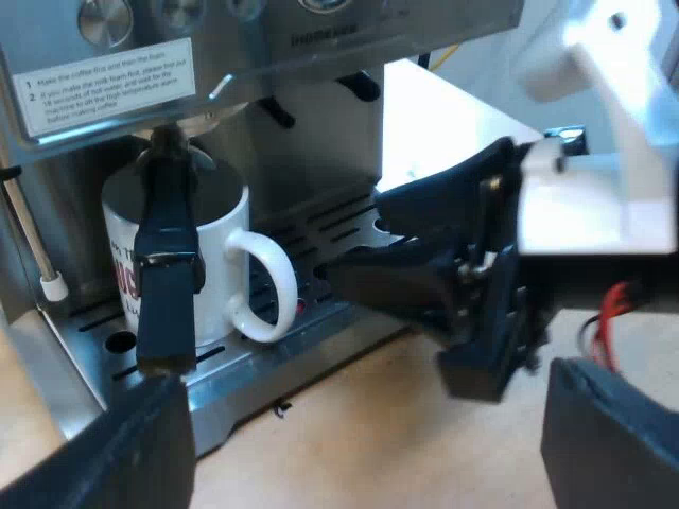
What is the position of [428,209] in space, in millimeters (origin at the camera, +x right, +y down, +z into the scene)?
(38, -29, 304)

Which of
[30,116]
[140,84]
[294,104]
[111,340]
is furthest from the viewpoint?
[294,104]

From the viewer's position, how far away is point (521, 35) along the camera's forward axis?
1.43 m

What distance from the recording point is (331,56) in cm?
31.0

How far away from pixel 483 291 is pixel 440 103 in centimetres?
60.0

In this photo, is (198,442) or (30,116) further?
(198,442)

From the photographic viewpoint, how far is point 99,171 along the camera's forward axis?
1.244ft

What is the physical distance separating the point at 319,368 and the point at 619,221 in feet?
0.82

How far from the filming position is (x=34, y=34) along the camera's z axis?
0.22 meters

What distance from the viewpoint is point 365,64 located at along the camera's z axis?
32.8 centimetres

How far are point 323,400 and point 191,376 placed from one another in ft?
0.34

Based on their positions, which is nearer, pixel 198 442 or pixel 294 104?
pixel 198 442

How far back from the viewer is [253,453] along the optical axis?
414 mm

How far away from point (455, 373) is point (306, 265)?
25.7cm

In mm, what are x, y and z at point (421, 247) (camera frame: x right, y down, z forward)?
(30, -10, 266)

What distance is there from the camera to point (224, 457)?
410 mm

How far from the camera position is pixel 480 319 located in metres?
0.23

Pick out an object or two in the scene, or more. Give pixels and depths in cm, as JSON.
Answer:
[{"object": "white mug", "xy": [219, 255], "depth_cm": 35.8}, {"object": "instruction label", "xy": [106, 85], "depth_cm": 24.6}, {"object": "thin steam wand", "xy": [29, 221], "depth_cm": 35.6}]
